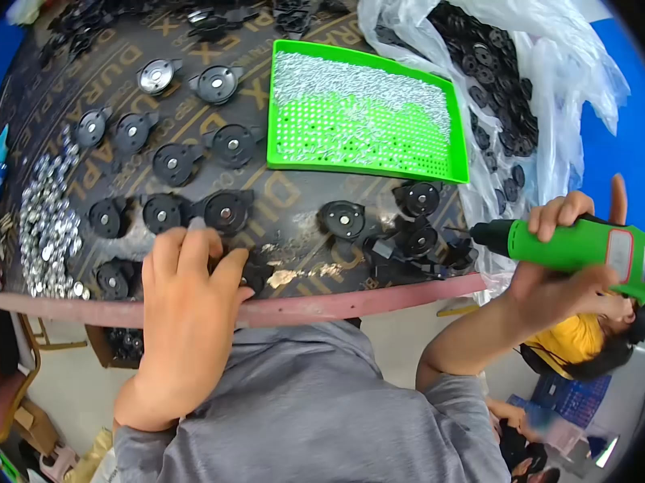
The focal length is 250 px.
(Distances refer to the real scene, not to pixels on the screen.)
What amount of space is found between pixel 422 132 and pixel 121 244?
38.4cm

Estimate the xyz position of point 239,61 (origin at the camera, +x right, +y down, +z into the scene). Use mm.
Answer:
(-95, -215, 225)

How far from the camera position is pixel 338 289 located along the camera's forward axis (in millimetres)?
275

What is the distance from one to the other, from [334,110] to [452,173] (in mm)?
175

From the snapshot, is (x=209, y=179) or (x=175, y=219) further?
(x=209, y=179)

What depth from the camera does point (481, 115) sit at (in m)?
0.32

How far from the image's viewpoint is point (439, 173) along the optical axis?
0.29 meters

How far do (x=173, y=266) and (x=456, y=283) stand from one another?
340 millimetres

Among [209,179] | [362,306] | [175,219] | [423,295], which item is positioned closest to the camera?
[175,219]

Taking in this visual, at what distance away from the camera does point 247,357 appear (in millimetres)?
291

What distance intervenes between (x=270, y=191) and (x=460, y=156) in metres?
0.24

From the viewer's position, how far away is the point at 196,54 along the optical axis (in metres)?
0.21

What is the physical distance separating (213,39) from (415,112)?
27.6 cm

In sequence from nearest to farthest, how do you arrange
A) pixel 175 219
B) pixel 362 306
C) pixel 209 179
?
pixel 175 219, pixel 209 179, pixel 362 306

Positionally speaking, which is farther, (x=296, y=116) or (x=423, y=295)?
(x=423, y=295)

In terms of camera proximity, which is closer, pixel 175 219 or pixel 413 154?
pixel 175 219

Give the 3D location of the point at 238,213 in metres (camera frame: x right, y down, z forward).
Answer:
(-0.079, -0.027, 0.225)

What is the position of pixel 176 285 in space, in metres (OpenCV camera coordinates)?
(-0.097, 0.030, 0.144)

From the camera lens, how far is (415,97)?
268 millimetres

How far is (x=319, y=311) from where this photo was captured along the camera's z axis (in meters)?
0.26

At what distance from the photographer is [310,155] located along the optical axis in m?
0.24

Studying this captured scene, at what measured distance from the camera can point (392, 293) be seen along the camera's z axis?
28.9cm

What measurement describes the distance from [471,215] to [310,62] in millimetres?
290
